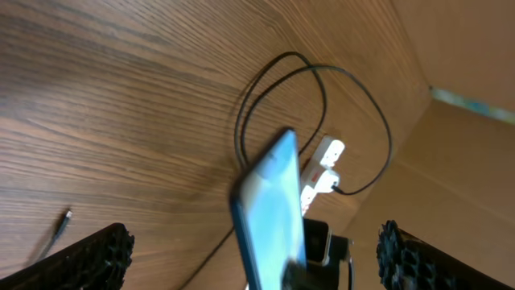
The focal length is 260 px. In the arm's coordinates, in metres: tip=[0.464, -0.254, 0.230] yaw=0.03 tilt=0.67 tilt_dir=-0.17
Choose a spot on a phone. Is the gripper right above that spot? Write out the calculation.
Phone: pixel (265, 194)
Spot straight below the gripper: (109, 72)
Error right in the picture ≈ 0.029 m
Error up in the picture ≈ -0.017 m
Picture right, in the arm's axes = (cos(yaw), sin(yaw)) = (cos(0.03), sin(0.03)) = (1.000, 0.030)
Picture up, in the arm's axes = (-sin(yaw), cos(yaw)) = (-0.030, 1.000)
Move = error right * picture right + error up * picture up = 0.029 * (1.000, 0.030) + (-0.017) * (-0.030, 1.000) = (0.030, -0.016) m
Target = tip + move = (0.464, -0.254) + (0.030, -0.016) = (0.494, -0.270) m
Distance to move = sqrt(0.030^2 + (-0.016)^2) = 0.034 m
Lined up (within 0.02 m)? 0.034 >= 0.02, so no
